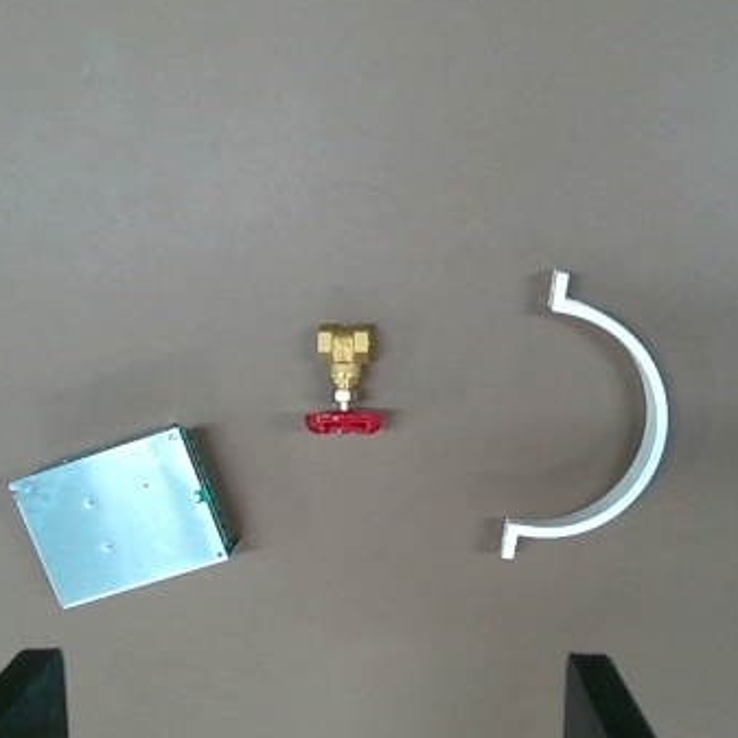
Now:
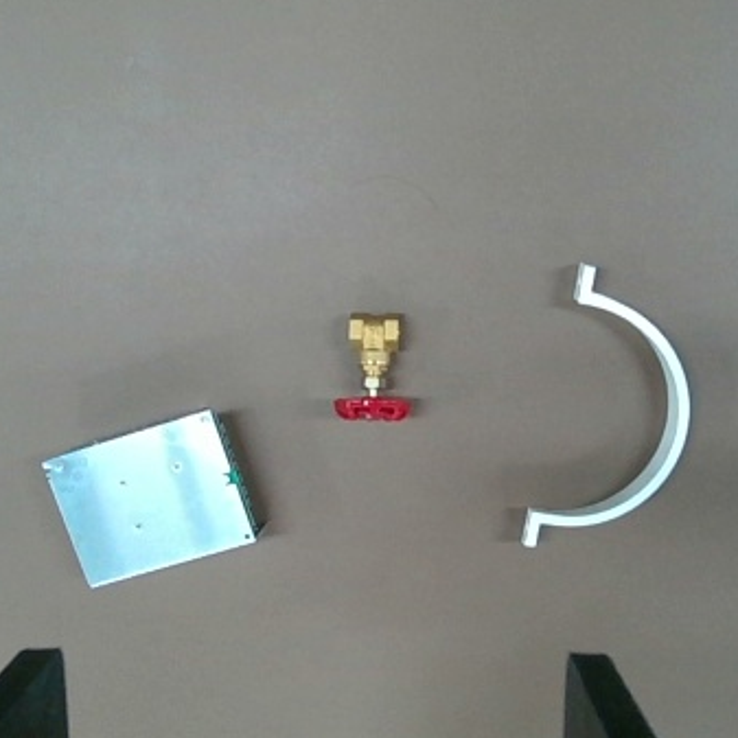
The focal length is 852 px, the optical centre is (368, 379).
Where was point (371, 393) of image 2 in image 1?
[342, 406]
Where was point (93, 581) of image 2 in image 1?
[64, 602]
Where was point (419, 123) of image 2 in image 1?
[385, 128]
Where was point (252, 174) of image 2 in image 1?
[215, 183]
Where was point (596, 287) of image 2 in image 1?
[570, 294]
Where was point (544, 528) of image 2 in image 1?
[522, 540]
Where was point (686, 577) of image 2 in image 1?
[668, 585]
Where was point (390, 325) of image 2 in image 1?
[360, 336]
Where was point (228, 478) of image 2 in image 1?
[199, 496]
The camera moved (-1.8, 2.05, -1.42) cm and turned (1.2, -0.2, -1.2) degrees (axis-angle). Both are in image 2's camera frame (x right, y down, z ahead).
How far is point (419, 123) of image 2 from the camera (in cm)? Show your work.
In image 1: (385, 128)
Lens distortion: small
Corrected for the turn = (385, 128) rotated by (-1.2, 0.2, 1.2) degrees = (393, 148)
Parallax in x = 393 - 419 = -26 px
Pixels from centre = 393 - 368 = 25 px
Depth = (focal length * move right - pixels from centre * move ahead) / parallax = (852 * (-1.8) - 25 * (-1.42)) / (-26) = (-1533.6 - (-35.5)) / (-26) = -1498.1 / (-26) = 57.6 cm
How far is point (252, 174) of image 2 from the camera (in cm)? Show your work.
In image 1: (215, 183)
Lens distortion: small
Corrected for the turn = (215, 183) rotated by (-1.2, 0.2, 1.2) degrees = (223, 199)
Parallax in x = 223 - 252 = -29 px
Pixels from centre = 223 - 368 = -145 px
Depth = (focal length * move right - pixels from centre * move ahead) / parallax = (852 * (-1.8) - (-145) * (-1.42)) / (-29) = (-1533.6 - 205.9) / (-29) = -1739.5 / (-29) = 60.0 cm
